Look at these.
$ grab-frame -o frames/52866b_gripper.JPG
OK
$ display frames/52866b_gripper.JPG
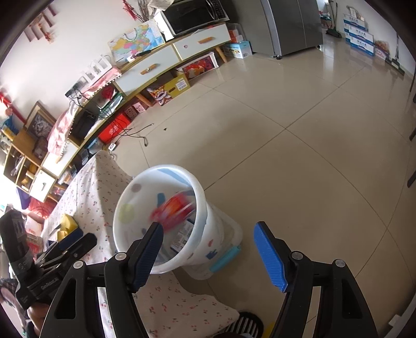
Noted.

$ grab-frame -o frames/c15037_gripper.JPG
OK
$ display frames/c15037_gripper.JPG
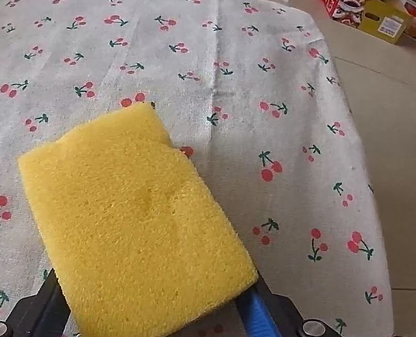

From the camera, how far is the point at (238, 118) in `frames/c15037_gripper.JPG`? 17.3 centimeters.
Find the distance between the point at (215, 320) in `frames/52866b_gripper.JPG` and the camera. 22.7 centimeters.
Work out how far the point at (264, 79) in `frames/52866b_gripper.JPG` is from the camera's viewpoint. 82.7 centimeters.
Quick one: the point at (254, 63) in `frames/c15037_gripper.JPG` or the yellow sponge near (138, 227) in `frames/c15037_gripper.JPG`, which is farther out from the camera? The point at (254, 63) in `frames/c15037_gripper.JPG`.
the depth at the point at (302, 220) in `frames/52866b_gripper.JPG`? 43.3 centimeters.
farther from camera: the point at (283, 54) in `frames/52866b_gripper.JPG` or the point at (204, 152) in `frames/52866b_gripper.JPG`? The point at (283, 54) in `frames/52866b_gripper.JPG`.
